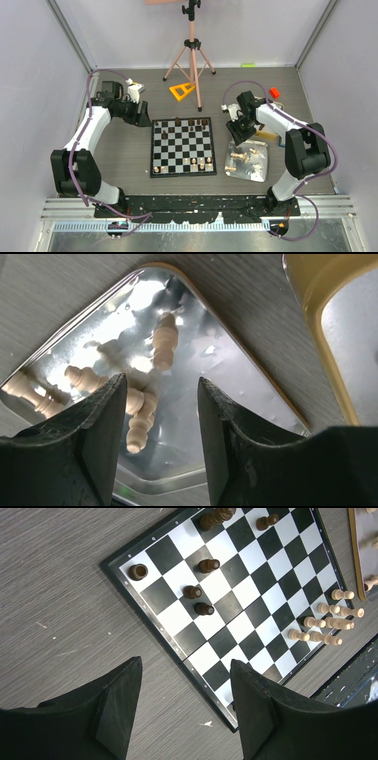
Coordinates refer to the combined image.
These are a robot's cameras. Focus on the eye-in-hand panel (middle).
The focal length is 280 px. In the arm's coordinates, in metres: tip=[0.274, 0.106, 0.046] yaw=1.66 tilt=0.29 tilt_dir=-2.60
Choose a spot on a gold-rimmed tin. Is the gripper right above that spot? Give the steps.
Gold-rimmed tin: pixel (311, 292)
Spot straight below the gripper: (162, 369)
Error right in the image ≈ 0.056 m
Error up in the image ≈ 0.061 m
Image right, in the arm's axes = (cos(yaw), sin(yaw)) = (cos(1.66), sin(1.66)) = (-0.089, 0.996)
Image up, in the arm's axes = (-sin(yaw), cos(yaw)) = (-0.996, -0.089)
Move = error right · image right + error up · image up = 0.056 · (-0.089, 0.996) + 0.061 · (-0.996, -0.089) = (-0.066, 0.050) m
New position = tip + move = (0.274, 0.106) + (-0.066, 0.050) = (0.208, 0.156) m
Length of the move = √((-0.066)² + 0.050²) = 0.083 m
Lined up (within 0.02 m)? 0.083 ≥ 0.02, so no
